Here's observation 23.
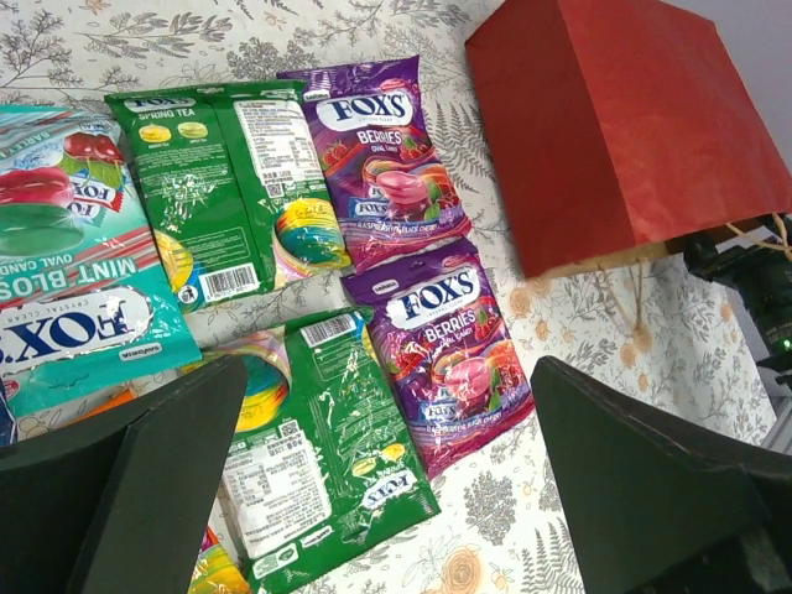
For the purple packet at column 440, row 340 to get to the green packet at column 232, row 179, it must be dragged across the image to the left.
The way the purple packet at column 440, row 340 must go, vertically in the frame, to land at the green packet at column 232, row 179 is up.
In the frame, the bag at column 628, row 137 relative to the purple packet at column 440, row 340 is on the right.
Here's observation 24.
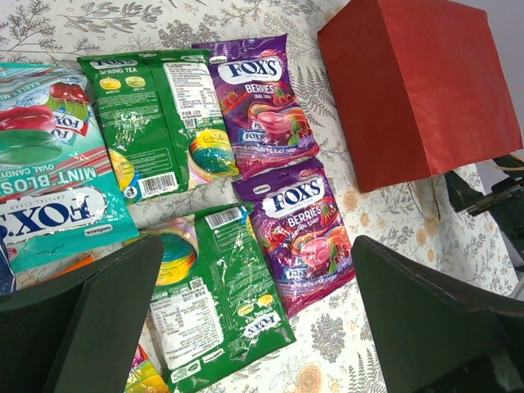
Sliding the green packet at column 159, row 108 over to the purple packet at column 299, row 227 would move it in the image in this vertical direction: down.
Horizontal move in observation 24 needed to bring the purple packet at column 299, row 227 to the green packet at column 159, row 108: left.
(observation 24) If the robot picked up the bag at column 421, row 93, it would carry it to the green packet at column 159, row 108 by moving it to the left in the frame.
